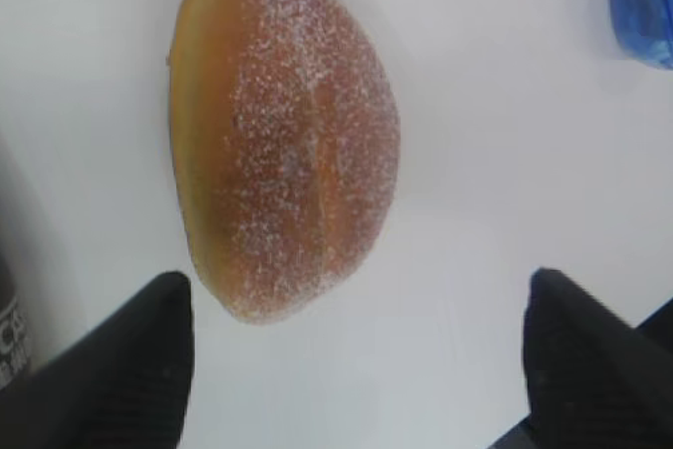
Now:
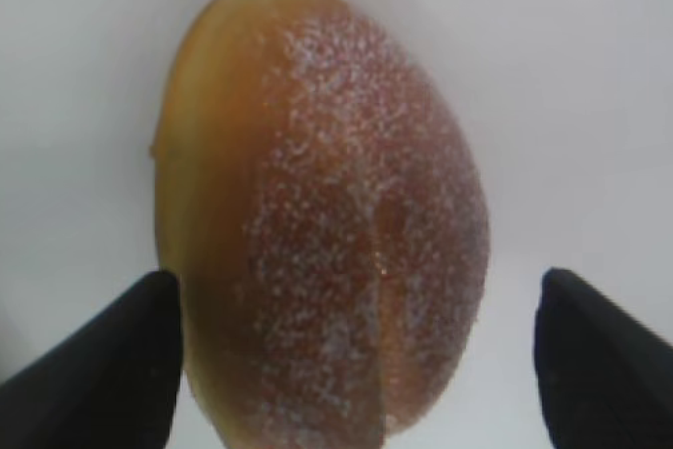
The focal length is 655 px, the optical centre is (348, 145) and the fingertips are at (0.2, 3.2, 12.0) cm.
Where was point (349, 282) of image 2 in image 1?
[297, 126]
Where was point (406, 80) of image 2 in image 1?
[336, 13]
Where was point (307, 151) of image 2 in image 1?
[270, 46]
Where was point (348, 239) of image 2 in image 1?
[295, 99]
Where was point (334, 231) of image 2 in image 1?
[287, 94]
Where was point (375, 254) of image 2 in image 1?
[315, 115]
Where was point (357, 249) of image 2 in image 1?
[301, 105]
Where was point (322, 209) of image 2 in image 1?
[279, 80]
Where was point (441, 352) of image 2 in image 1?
[363, 197]
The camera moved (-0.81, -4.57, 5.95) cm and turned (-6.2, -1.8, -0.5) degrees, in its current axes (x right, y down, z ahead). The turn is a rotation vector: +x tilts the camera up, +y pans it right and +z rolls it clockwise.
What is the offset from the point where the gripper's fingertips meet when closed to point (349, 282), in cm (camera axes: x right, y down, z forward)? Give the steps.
In image 1: (297, 126)
Lens distortion: small
Without the rotation = (297, 126) rotated by (6.2, 1.8, 0.5) degrees = (318, 54)
Disparity in y = 54 - 282 = -228 px
Pixels from centre = 54 - 145 = -91 px
Depth = (focal length × move down - pixels from centre × move ahead) / disparity = (655 × (-4.57) - (-91) × 5.95) / (-228) = (-2993.35 - (-541.45)) / (-228) = -2451.9 / (-228) = 10.8 cm
Right of the camera = (x - centre x) × depth / focal length = (349 - 348) × 10.8 / 655 = 0.0 cm
Down from the camera = (y - centre y) × depth / focal length = (282 - 145) × 10.8 / 655 = 2.3 cm
From the fingertips = (right, down, depth) - fingertips = (0.0, 2.3, 10.8) - (0.2, 3.2, 12.0) = (-0.2, -0.9, -1.2) cm
Between the fingers? maybe
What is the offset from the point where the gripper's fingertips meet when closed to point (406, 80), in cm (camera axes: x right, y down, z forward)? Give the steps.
In image 1: (336, 13)
Lens distortion: small
Without the rotation = (336, 13) rotated by (6.2, 1.8, 0.5) degrees = (358, -63)
Disparity in y = -63 - 80 = -143 px
Pixels from centre = -63 - 145 = -208 px
Depth = (focal length × move down - pixels from centre × move ahead) / disparity = (655 × (-4.57) - (-208) × 5.95) / (-143) = (-2993.35 - (-1237.6)) / (-143) = -1755.75 / (-143) = 12.3 cm
Right of the camera = (x - centre x) × depth / focal length = (406 - 348) × 12.3 / 655 = 1.1 cm
Down from the camera = (y - centre y) × depth / focal length = (80 - 145) × 12.3 / 655 = -1.2 cm
From the fingertips = (right, down, depth) - fingertips = (1.1, -1.2, 12.3) - (0.2, 3.2, 12.0) = (0.9, -4.4, 0.3) cm
Between the fingers? no
